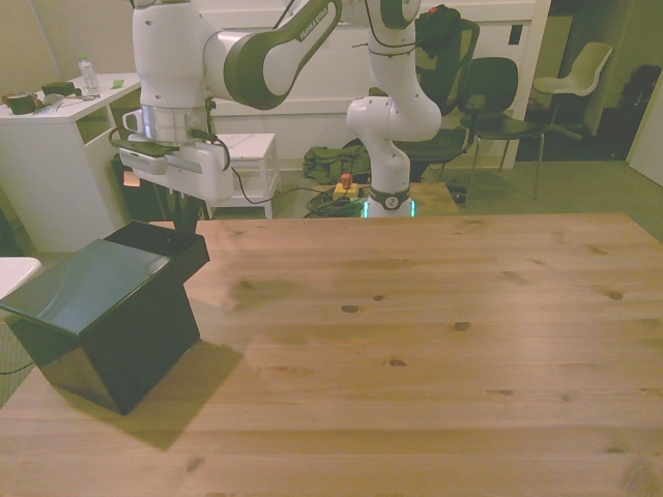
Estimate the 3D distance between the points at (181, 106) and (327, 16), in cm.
26.2
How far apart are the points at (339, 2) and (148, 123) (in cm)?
34.9
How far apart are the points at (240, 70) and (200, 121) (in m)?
0.097
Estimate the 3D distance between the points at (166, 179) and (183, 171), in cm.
4.7
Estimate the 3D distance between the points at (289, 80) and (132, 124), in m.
0.240
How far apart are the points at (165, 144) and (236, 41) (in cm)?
17.1
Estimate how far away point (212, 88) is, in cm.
59.0
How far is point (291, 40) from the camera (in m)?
0.558
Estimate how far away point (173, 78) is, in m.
0.527
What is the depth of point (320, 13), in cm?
60.0
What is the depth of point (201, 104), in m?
0.571
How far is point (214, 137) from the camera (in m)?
0.550
